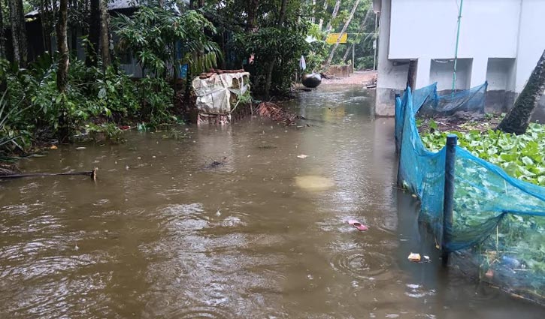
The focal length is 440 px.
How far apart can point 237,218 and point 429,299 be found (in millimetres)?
2425

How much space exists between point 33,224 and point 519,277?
191 inches

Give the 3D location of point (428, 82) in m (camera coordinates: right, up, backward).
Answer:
(4.37, 2.14, -12.39)

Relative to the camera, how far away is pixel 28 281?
12.3 ft

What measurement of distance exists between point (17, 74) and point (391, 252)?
7931 mm

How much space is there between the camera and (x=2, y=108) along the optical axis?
24.1 ft

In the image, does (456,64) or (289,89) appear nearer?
(456,64)

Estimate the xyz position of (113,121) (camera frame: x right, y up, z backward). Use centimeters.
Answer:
(-384, 93, -1073)

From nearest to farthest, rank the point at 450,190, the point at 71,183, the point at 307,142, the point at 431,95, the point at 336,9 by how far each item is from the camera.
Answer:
the point at 450,190 → the point at 71,183 → the point at 307,142 → the point at 431,95 → the point at 336,9

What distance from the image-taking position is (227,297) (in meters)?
3.50

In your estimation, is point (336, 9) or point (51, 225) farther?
point (336, 9)

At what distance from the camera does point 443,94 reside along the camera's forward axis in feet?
42.0

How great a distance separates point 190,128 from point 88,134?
246cm

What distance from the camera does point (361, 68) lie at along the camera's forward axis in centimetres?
3812

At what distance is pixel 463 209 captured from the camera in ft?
12.2

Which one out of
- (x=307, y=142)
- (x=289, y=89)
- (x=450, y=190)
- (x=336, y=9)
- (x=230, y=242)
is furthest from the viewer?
(x=336, y=9)

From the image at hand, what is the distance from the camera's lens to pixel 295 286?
3674 mm

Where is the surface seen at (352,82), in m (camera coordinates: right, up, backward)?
(4.87, 4.69, -26.83)

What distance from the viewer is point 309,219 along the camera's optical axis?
512 cm

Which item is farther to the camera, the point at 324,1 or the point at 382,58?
the point at 324,1

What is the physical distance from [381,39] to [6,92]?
9.68 m

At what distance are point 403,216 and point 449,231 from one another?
1473 millimetres

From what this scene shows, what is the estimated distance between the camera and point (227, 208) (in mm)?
5512
